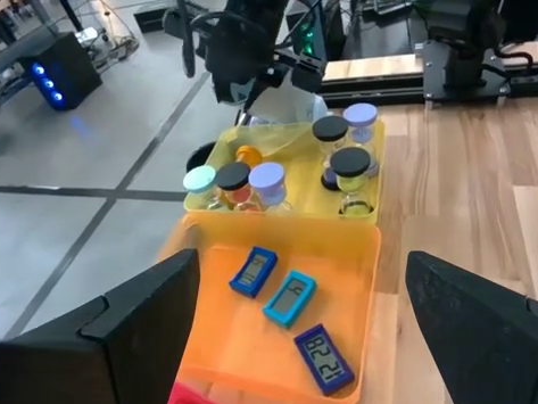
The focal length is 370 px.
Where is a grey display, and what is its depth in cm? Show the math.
Location: (325, 362)
Endpoints: (313, 338), (335, 378)
Size in the image = sqrt((335 - 313)**2 + (378 - 338)**2) = 46 px
Physical size ~ 4.3 cm
Depth = focal length * physical size / size in the image = 370 * 4.3 / 46 = 34.6 cm
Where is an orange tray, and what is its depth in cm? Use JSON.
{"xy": [242, 354], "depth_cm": 40.0}
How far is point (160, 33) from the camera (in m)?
4.059
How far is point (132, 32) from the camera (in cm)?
402.3
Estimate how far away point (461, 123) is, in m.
0.579
